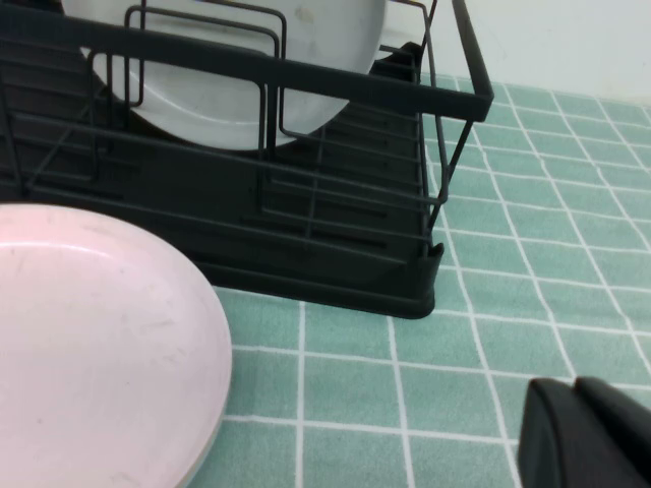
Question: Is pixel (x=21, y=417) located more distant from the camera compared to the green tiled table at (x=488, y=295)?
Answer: no

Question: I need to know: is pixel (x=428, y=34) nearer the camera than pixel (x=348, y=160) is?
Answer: no

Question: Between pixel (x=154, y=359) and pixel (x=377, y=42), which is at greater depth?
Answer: pixel (x=377, y=42)

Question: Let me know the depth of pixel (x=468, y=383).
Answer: 29.0 cm

